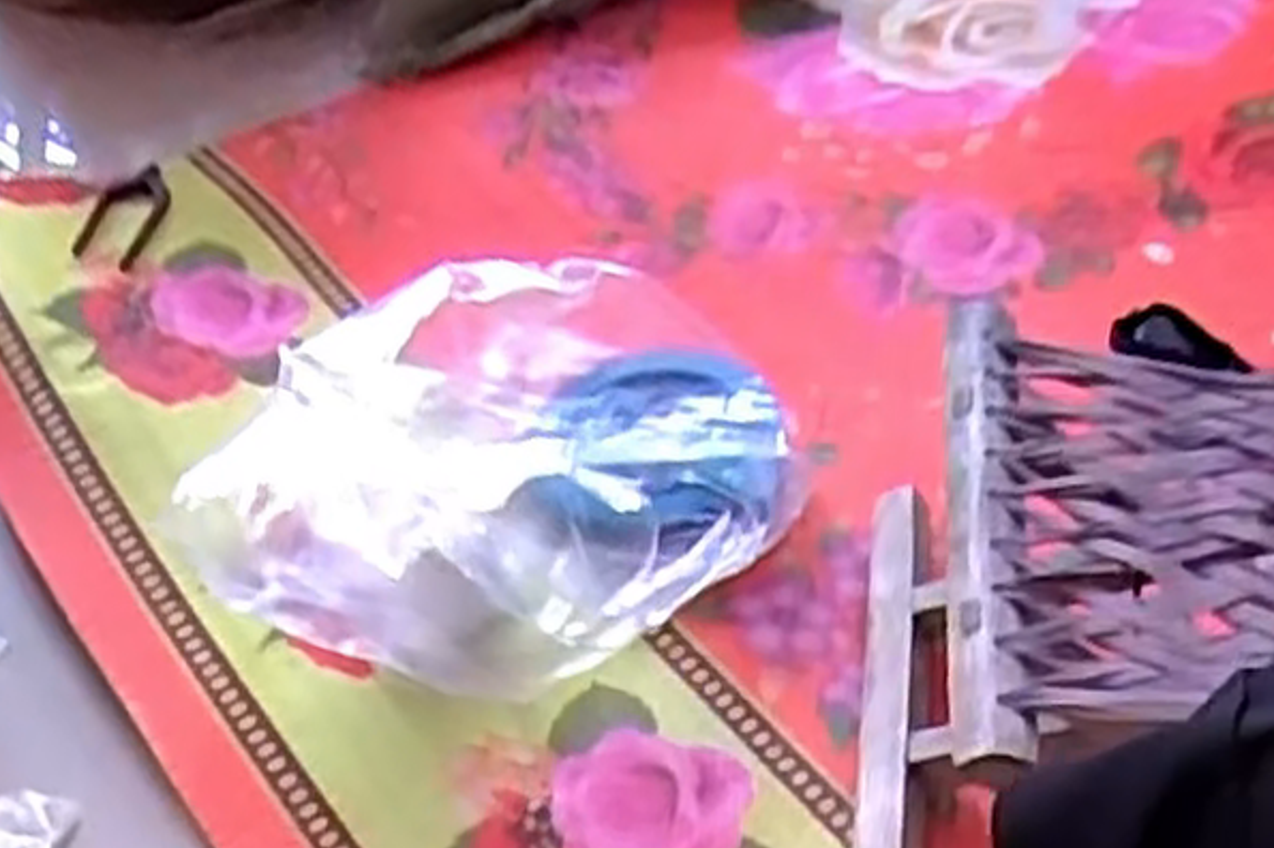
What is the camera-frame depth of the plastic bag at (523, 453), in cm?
85.8
